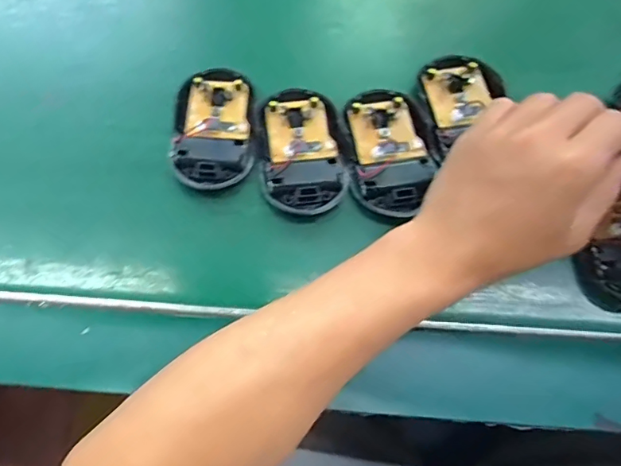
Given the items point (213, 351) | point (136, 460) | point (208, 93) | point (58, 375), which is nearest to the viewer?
point (136, 460)

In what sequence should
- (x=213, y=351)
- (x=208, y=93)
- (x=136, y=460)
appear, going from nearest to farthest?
(x=136, y=460), (x=213, y=351), (x=208, y=93)

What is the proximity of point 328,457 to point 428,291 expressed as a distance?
9.89 inches

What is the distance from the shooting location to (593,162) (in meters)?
0.269

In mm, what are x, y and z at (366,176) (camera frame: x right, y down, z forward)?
(36, -38, 349)

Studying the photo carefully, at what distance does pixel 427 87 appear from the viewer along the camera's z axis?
38.1cm

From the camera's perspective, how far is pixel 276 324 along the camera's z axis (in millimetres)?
275

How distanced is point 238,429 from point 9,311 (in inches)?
6.99

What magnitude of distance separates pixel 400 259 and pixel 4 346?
252mm

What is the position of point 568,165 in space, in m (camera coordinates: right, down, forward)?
(0.123, -0.033, 0.270)

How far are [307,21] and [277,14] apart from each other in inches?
1.45

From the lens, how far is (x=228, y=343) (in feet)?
0.880

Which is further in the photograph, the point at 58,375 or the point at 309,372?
the point at 58,375

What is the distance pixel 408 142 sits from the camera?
0.365 metres

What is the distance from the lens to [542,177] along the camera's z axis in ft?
0.894

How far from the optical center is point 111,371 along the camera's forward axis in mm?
302

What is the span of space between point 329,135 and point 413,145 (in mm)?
58

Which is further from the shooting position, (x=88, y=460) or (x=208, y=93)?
(x=208, y=93)

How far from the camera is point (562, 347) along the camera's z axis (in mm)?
335

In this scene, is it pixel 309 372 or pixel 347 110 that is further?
pixel 347 110

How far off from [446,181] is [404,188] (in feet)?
0.149

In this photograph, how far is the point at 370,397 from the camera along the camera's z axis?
31.6cm

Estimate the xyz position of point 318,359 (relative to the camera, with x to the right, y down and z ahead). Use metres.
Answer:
(0.003, 0.065, 0.263)
